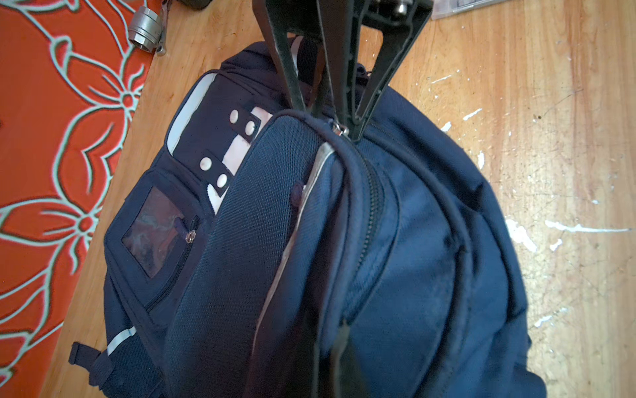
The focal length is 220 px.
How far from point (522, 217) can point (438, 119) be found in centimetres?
11.6

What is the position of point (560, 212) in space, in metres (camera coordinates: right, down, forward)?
(0.204, 0.016, 0.190)

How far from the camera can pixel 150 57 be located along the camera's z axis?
47.7 cm

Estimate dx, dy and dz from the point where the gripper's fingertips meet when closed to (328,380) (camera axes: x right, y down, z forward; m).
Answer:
(0.003, 0.000, -0.030)

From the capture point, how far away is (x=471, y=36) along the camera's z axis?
24.8 cm

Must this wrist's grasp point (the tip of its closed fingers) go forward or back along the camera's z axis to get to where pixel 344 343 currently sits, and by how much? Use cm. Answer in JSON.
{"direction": "back", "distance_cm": 2.2}

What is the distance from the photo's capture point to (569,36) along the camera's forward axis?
21.7 centimetres

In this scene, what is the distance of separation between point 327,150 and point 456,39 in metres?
0.26

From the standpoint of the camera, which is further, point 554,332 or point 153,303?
point 153,303

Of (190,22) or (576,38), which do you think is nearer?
(576,38)

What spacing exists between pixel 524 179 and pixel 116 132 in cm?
64.0

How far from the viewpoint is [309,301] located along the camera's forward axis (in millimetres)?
87

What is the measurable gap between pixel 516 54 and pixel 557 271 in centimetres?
19.9

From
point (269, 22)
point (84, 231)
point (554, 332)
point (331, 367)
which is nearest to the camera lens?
point (331, 367)

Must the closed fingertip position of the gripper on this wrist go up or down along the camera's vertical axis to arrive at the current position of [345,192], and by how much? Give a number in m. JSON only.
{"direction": "up", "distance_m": 0.051}

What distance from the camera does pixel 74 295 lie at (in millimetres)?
375

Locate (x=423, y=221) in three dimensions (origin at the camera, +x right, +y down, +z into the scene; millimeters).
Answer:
(44, 12, 96)

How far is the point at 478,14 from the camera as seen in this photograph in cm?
25.1

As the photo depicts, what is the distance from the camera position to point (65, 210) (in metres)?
0.38

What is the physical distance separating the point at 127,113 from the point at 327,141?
54.4 centimetres

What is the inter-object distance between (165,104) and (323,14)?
1.394ft

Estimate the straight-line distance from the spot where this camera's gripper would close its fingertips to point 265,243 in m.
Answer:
0.05

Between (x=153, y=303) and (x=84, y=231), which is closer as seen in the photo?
(x=153, y=303)

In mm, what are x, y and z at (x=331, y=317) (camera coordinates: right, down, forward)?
(3, 37, 70)

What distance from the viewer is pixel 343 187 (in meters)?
0.09

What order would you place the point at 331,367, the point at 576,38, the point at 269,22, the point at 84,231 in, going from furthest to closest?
the point at 84,231
the point at 576,38
the point at 269,22
the point at 331,367

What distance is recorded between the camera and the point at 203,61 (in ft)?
1.30
